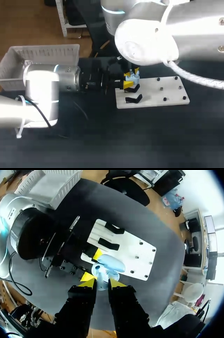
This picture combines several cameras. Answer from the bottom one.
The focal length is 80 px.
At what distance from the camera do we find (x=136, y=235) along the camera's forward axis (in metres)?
0.336

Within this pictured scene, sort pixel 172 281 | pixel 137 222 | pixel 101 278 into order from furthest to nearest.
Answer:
pixel 172 281 → pixel 137 222 → pixel 101 278

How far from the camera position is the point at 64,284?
256mm

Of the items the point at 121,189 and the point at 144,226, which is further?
the point at 121,189

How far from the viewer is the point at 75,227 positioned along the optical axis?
26.8 cm

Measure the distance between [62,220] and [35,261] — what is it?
19.3cm

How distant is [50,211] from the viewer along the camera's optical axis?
23.5cm

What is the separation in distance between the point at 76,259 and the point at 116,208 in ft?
0.844

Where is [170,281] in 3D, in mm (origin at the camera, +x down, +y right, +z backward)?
(178, 378, -417)

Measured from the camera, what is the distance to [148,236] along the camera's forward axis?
0.355m

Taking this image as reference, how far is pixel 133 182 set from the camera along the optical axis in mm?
757

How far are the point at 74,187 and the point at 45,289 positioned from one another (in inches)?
18.33

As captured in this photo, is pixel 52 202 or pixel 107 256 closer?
pixel 107 256

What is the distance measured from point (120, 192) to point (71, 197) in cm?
46.8

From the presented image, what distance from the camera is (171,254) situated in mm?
412

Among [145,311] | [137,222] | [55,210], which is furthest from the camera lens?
[145,311]

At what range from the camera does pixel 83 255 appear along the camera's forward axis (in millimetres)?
272

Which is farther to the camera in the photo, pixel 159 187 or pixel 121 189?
pixel 159 187

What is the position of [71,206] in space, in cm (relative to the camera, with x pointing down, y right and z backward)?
(-18.5, -15.5, -26.1)

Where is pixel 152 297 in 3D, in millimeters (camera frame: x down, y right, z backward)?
(234, 221, -371)

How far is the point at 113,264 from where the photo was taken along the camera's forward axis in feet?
0.425

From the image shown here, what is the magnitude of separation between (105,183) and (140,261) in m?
0.883

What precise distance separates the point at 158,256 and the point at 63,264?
1.319 ft
